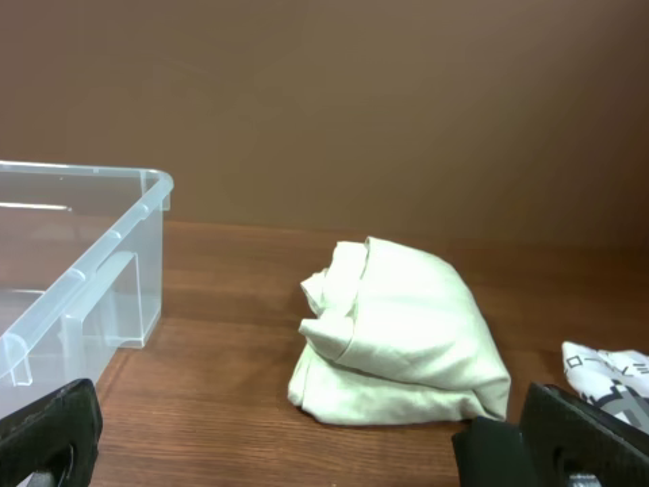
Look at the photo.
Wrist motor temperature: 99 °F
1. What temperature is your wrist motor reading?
99 °F
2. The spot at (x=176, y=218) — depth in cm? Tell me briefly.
From the lens, the spot at (x=176, y=218) is about 63.0 centimetres away.
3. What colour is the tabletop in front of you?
The tabletop is brown.
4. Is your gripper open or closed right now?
My gripper is open, with its fingers spread wide apart.
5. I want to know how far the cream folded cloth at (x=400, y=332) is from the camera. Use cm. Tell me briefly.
The camera sees the cream folded cloth at (x=400, y=332) at a depth of 33.2 centimetres.
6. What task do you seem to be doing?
I seem to be about to pick up the cloth, perhaps to put it in the clear plastic bin.
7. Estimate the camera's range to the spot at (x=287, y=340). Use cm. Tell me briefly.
From where the picture was taken, the spot at (x=287, y=340) is about 40.9 centimetres away.
